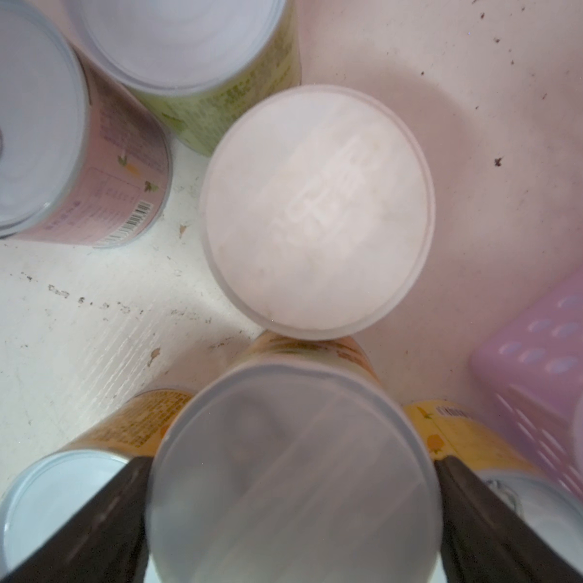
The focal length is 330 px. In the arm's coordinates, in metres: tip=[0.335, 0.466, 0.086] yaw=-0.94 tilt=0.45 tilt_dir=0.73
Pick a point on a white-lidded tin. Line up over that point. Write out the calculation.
White-lidded tin: at (21, 148)
Where the gripper would land: (304, 476)
Gap right in the image ≈ -0.098 m
Gap up in the image ≈ 0.094 m
Image right, in the arm's axes = (cos(yaw), sin(yaw)) = (cos(-0.94), sin(-0.94)) = (0.590, -0.808)
Image up, in the arm's axes = (-sin(yaw), cos(yaw)) = (0.808, 0.590)
Move = gap right · image right + gap up · image up = -0.098 · (0.590, -0.808) + 0.094 · (0.808, 0.590) = (0.018, 0.135) m
Goal = tip + move = (0.335, 0.466) + (0.018, 0.135) = (0.353, 0.601) m
Distance to move = √(0.018² + 0.135²) = 0.136 m
Lined up before moving (within 0.02 m)? 0.136 ≥ 0.02, so no
